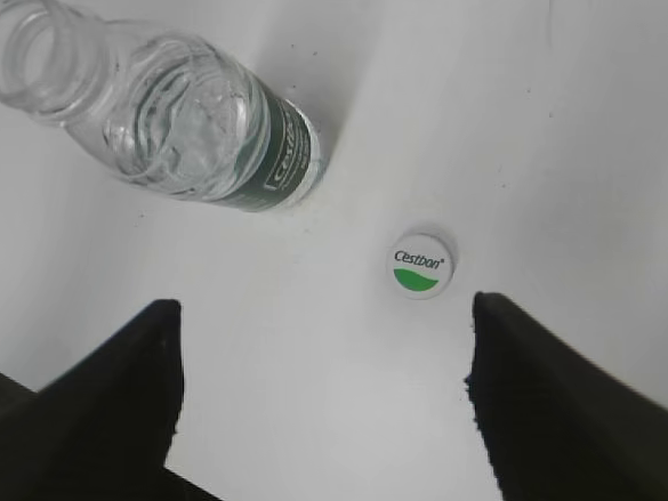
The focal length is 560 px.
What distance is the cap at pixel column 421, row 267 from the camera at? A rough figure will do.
~11 inches.
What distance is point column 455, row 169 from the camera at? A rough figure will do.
~11 inches.
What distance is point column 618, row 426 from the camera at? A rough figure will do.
~3 inches.
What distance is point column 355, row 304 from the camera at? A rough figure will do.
~11 inches.
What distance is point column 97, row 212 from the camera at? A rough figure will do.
~13 inches.
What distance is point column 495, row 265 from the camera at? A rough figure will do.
~11 inches.
